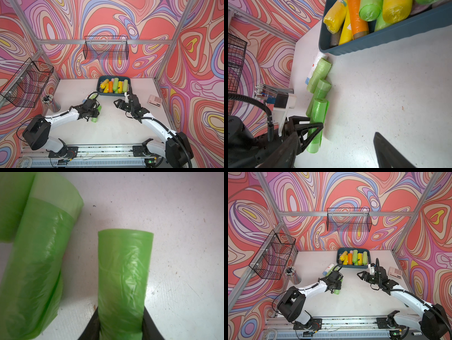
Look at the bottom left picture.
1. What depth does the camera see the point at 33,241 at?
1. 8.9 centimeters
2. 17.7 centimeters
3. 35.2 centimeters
1
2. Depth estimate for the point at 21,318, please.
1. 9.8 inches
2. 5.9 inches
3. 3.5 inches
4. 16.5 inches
3
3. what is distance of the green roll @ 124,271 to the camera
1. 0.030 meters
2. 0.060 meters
2
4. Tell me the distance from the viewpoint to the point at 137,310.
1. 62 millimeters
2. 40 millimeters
1
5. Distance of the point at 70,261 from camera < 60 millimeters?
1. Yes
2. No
2
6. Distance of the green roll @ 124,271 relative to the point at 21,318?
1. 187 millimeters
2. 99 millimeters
2
